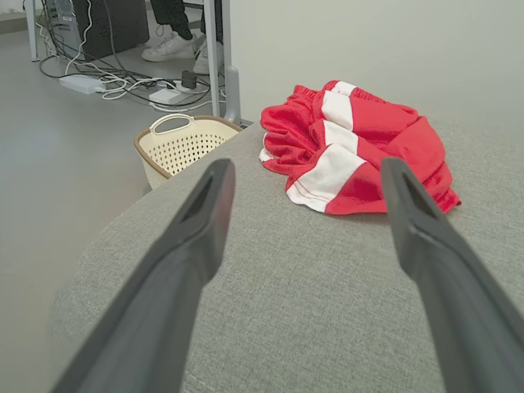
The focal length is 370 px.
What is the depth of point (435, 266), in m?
0.071
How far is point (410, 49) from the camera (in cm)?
85.7
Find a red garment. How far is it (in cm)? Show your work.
Position in the image: (337, 129)
Edges: (262, 149), (442, 146)
Apparent size = sqrt((442 - 262)**2 + (149 - 146)**2) = 180 px
Physical size ~ 18.1 cm
Depth = focal length * physical size / apparent size = 370 * 18.1 / 180 = 37.2 cm
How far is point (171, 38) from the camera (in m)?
1.964
